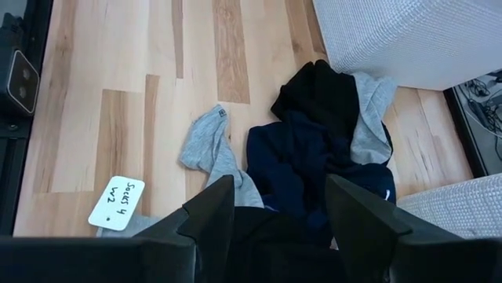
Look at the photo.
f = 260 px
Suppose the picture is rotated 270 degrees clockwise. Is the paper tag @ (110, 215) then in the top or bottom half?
Bottom

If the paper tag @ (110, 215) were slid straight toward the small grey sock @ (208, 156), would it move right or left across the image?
Right

